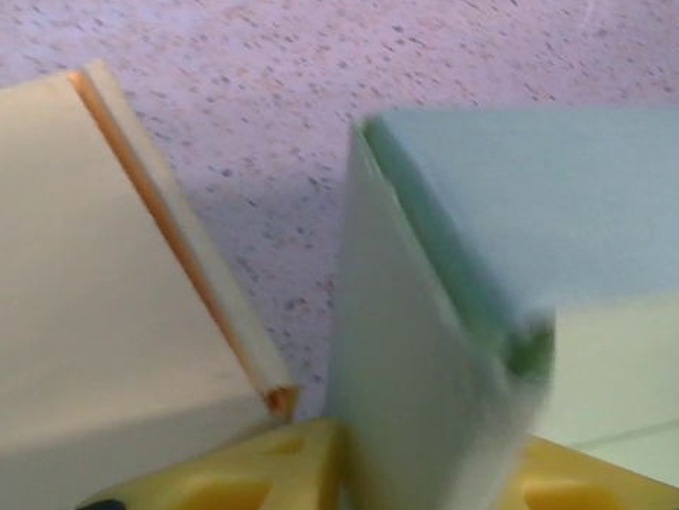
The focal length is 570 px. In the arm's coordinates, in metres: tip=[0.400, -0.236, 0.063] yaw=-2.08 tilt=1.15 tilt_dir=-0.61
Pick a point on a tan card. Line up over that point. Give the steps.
Tan card: at (42, 299)
Where the gripper would land: (399, 448)
Offset right in the picture ≈ -0.066 m
Offset up in the picture ≈ 0.024 m
Picture right, in the arm's axes = (cos(yaw), sin(yaw)) = (cos(-2.08), sin(-2.08)) = (-0.487, -0.873)
Picture up, in the arm's axes = (-sin(yaw), cos(yaw)) = (0.873, -0.487)
Move = offset right · picture right + offset up · picture up = -0.066 · (-0.487, -0.873) + 0.024 · (0.873, -0.487) = (0.053, 0.046) m
Target = tip + move = (0.400, -0.236) + (0.053, 0.046) = (0.453, -0.190) m
Length of the move = √(0.053² + 0.046²) = 0.070 m
Lined up before the move (within 0.02 m)? 0.070 ≥ 0.02, so no
